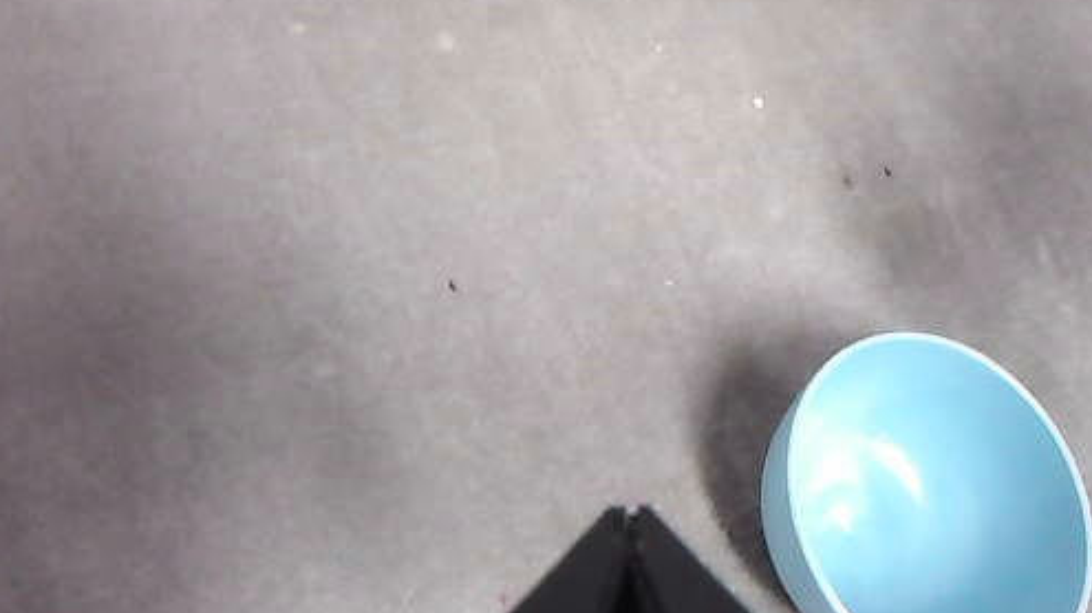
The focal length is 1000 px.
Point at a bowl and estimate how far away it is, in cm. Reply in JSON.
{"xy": [927, 514], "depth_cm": 38.5}
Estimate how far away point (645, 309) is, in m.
0.39
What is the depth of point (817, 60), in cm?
47.1
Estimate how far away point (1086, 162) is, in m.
0.51
